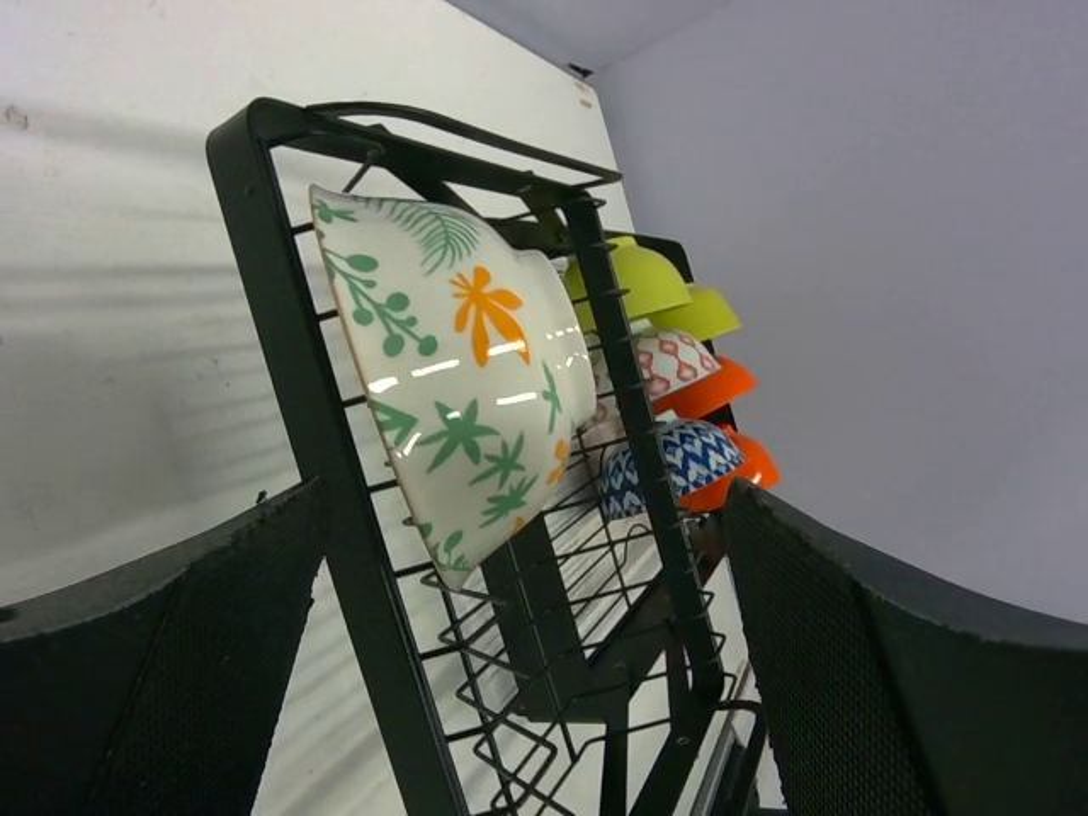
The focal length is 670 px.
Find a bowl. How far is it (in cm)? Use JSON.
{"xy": [466, 344], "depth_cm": 15.0}
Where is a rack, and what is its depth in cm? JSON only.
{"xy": [556, 636], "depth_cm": 35.3}
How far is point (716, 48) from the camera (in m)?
0.748
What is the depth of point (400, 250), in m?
0.152
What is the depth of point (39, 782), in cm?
6.7
